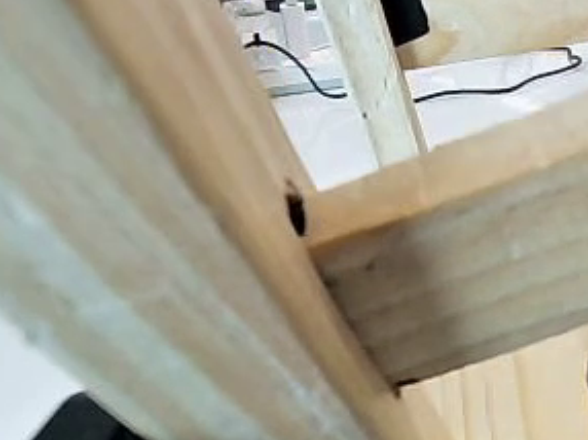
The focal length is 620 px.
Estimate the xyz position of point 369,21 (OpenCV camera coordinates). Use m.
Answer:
(0.024, -0.059, 0.201)

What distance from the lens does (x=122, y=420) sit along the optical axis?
0.065 m

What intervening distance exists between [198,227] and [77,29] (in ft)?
0.050

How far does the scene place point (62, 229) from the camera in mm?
53

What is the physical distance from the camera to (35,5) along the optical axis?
46mm

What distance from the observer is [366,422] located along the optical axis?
66 millimetres

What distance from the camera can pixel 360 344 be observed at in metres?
0.073

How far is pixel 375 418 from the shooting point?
0.222ft

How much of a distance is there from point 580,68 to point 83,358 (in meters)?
0.709

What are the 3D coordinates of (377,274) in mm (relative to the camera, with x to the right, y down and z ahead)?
(9, 6, 69)

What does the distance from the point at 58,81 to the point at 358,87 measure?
171 millimetres

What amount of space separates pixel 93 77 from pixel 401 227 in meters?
0.032

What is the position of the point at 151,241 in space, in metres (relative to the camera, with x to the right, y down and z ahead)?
(-0.011, 0.002, 0.053)

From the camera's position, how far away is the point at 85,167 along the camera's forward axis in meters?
0.051

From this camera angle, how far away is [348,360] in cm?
6.8

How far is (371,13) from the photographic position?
0.200 metres
